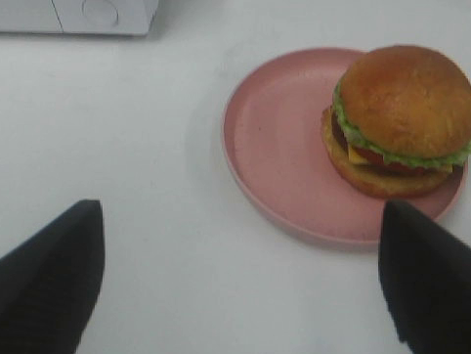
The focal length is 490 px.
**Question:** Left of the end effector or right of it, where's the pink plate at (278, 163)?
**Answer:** Hmm, right.

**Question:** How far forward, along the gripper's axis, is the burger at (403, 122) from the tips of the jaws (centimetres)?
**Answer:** Around 22.4 centimetres forward.

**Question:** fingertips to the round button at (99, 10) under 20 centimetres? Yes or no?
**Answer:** No

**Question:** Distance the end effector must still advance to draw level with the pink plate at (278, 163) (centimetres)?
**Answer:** Around 28.6 centimetres to go.

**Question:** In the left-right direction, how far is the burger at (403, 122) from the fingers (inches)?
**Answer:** I'd say 4.7 inches to the right.

